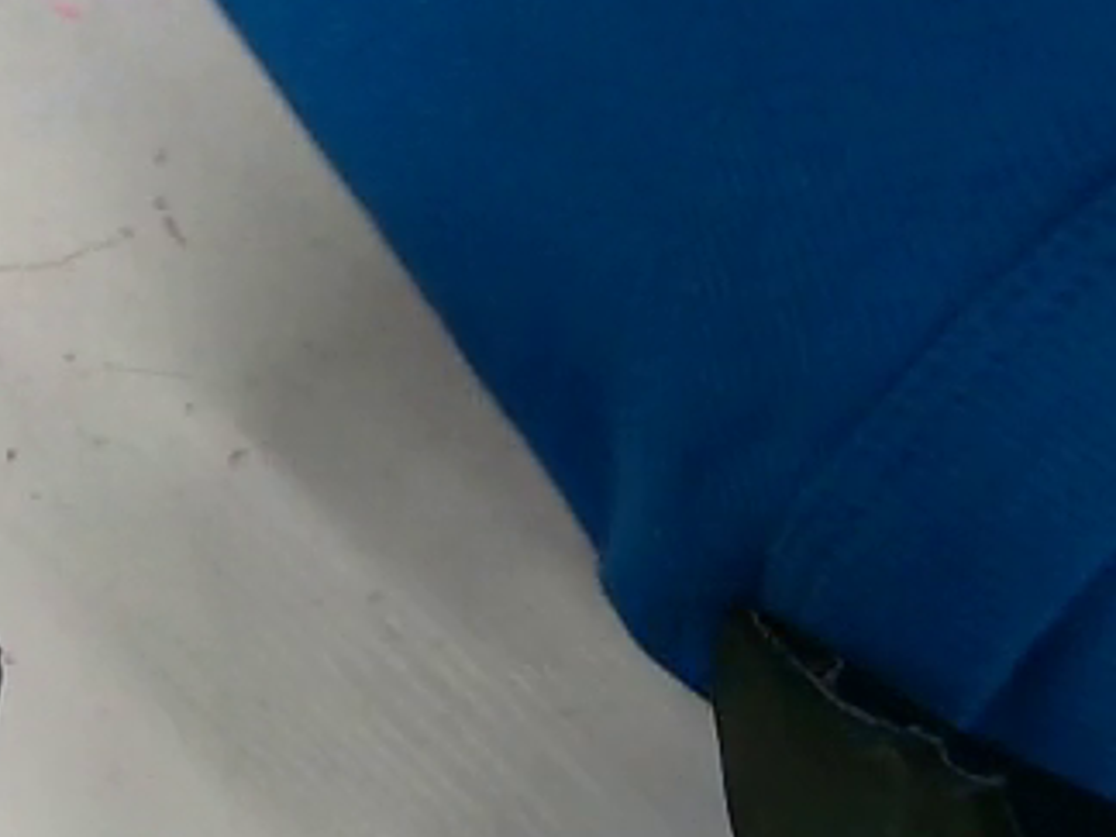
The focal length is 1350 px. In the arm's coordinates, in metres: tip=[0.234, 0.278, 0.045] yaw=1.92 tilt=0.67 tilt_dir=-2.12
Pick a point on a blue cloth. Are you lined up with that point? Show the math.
Blue cloth: pixel (914, 91)
Where the gripper would land if it went straight down: (465, 540)
Gap right in the picture ~ 0.048 m
Gap up in the picture ~ 0.059 m
Picture right, in the arm's axes = (cos(yaw), sin(yaw)) = (cos(1.92), sin(1.92)) = (-0.342, 0.940)
Picture up, in the arm's axes = (-sin(yaw), cos(yaw)) = (-0.940, -0.342)
Move = gap right * picture right + gap up * picture up = 0.048 * (-0.342, 0.940) + 0.059 * (-0.940, -0.342) = (-0.072, 0.025) m
Goal = tip + move = (0.234, 0.278) + (-0.072, 0.025) = (0.162, 0.303) m
Length of the move = sqrt((-0.072)**2 + 0.025**2) = 0.076 m
Lined up (within 0.02 m)? 0.076 >= 0.02, so no
